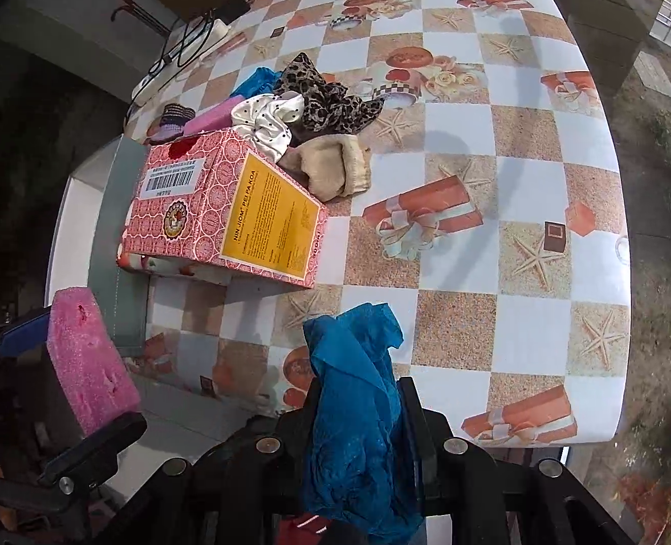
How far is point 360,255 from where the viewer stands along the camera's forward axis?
278mm

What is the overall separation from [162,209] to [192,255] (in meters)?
0.043

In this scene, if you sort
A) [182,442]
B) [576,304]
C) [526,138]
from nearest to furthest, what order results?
[576,304]
[526,138]
[182,442]

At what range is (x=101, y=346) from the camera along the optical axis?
108 mm

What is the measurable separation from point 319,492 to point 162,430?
137.2 cm

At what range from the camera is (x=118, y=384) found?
10.3cm

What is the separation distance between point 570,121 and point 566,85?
5.4 centimetres

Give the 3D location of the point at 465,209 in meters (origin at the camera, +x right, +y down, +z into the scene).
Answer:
(0.110, -0.056, 0.250)

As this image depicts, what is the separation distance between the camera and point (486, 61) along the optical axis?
0.260 m

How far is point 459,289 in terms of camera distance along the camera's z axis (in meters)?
0.241

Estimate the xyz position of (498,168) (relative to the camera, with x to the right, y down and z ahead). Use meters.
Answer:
(0.142, -0.097, 0.243)

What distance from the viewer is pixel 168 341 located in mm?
345

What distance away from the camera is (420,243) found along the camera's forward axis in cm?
26.0

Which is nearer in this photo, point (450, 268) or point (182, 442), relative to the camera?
point (450, 268)

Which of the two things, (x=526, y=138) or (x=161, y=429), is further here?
(x=161, y=429)

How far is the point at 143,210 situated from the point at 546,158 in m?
0.325

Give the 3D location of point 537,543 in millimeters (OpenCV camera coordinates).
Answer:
(44, 59, 38)

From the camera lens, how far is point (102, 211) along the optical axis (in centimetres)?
30.1

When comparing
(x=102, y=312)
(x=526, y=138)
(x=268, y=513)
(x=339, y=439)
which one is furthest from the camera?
(x=102, y=312)

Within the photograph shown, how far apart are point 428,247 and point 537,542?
0.235m

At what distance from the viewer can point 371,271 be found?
0.272 metres

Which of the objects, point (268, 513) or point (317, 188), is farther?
point (317, 188)

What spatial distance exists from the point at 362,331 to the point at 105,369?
0.361ft
